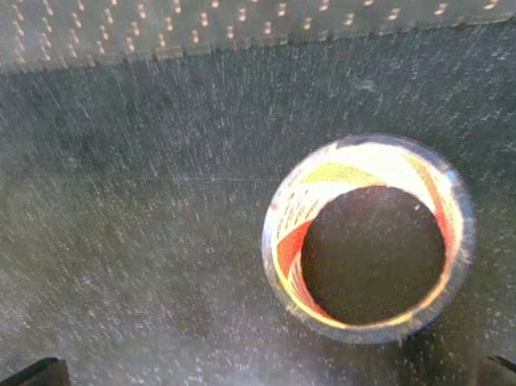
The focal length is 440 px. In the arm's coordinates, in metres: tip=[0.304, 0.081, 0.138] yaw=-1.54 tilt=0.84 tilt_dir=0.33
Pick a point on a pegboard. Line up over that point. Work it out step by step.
Pegboard: at (36, 28)
Spot straight below the gripper: (353, 366)
Gap right in the picture ≈ -0.212 m
Gap up in the picture ≈ 0.228 m
Picture right, in the arm's axes = (cos(yaw), sin(yaw)) = (cos(-1.54), sin(-1.54)) = (0.031, -1.000)
Picture up, in the arm's axes = (-sin(yaw), cos(yaw)) = (1.000, 0.031)
Move = gap right * picture right + gap up * picture up = -0.212 * (0.031, -1.000) + 0.228 * (1.000, 0.031) = (0.221, 0.219) m
New position = tip + move = (0.304, 0.081) + (0.221, 0.219) = (0.525, 0.300) m
Distance to move = sqrt(0.221^2 + 0.219^2) = 0.311 m
Already lined up (within 0.02 m)? 0.311 >= 0.02, so no
